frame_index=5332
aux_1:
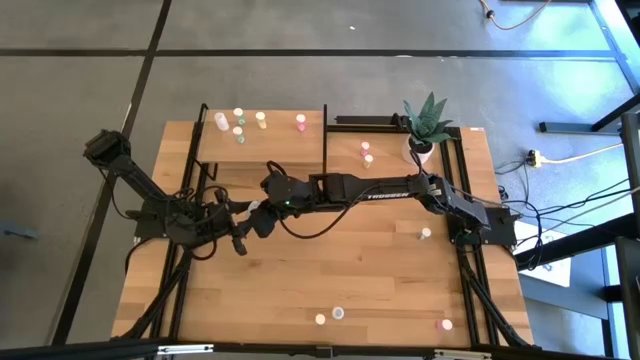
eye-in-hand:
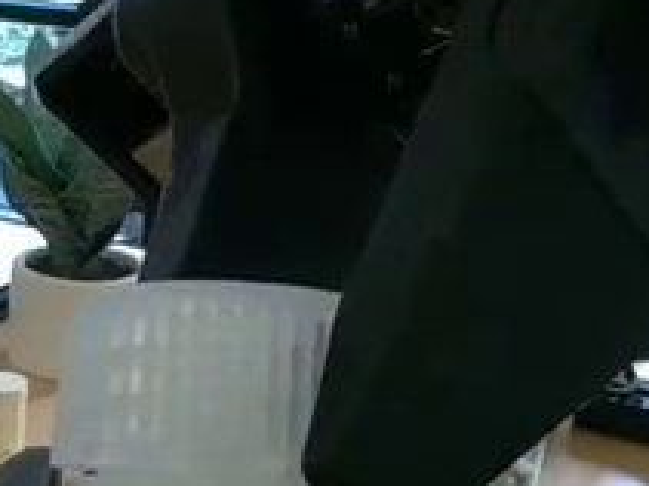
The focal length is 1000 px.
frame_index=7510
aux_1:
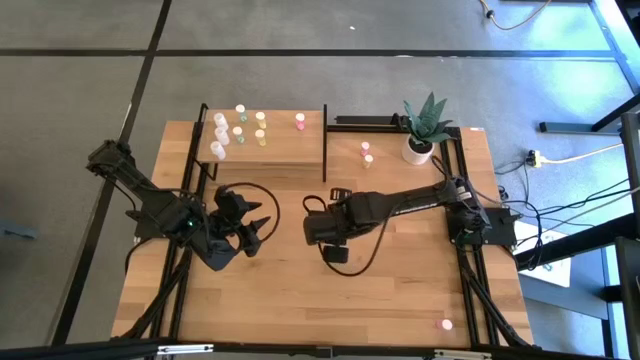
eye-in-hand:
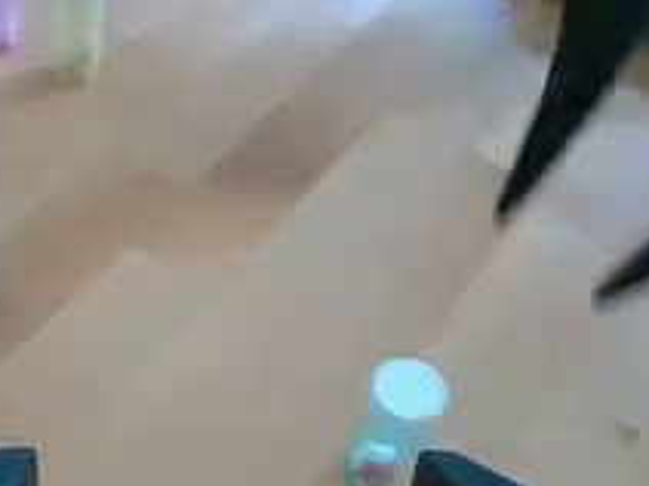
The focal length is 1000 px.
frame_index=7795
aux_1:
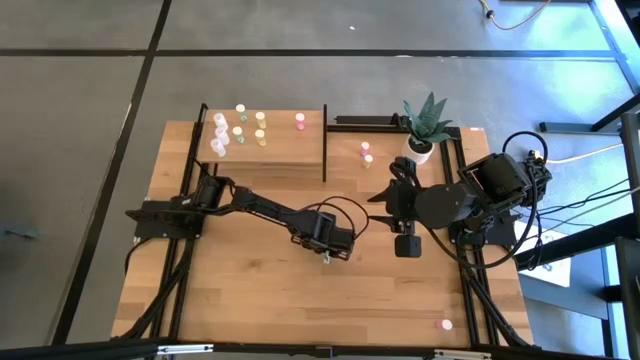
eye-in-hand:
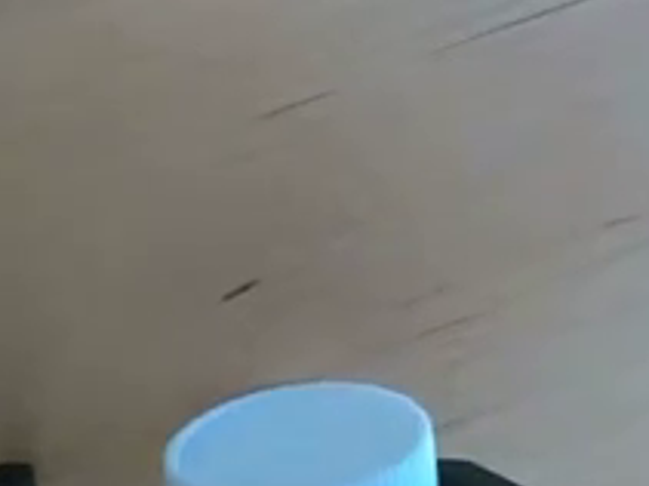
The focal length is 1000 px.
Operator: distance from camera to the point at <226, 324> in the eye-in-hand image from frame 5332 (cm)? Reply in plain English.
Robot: It's roughly 8.8 cm from the lens.
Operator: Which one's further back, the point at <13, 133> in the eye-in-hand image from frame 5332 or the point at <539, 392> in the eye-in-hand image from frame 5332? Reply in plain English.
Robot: The point at <13, 133> in the eye-in-hand image from frame 5332, by depth.
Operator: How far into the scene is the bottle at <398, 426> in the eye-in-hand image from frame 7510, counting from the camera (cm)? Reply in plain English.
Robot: 36.6 cm, roughly.
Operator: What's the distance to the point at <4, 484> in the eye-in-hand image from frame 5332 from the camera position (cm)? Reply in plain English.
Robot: Close to 9.3 cm.
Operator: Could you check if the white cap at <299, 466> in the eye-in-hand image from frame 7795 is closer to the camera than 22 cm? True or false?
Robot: true
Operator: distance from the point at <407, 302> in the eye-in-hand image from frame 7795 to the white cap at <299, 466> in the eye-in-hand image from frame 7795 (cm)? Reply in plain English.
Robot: I'd say 2.7 cm.
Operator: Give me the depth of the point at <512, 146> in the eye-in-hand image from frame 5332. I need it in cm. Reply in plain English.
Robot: Its depth is about 8.9 cm.
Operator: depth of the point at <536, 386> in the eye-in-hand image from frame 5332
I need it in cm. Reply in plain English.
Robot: Somewhere near 9.0 cm.
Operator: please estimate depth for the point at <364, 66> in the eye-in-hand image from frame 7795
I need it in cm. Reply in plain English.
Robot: Somewhere near 10.8 cm.
